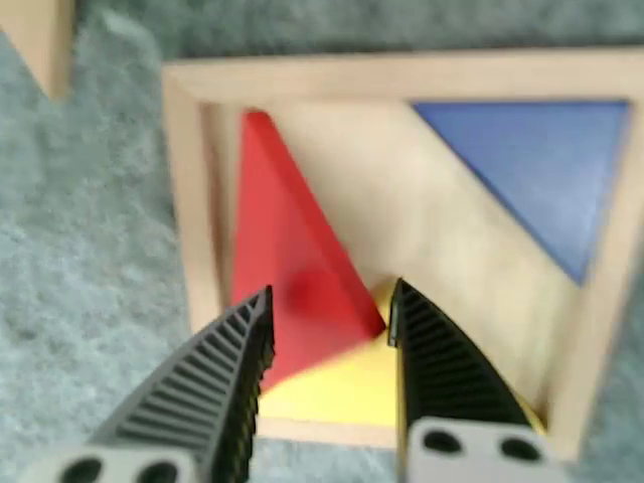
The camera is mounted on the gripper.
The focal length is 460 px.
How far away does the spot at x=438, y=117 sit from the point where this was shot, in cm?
10.7
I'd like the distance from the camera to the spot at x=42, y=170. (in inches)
4.9
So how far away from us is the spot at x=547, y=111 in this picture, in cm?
10.4
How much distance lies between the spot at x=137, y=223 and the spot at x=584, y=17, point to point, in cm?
12.1
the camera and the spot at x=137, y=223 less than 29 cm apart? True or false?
true
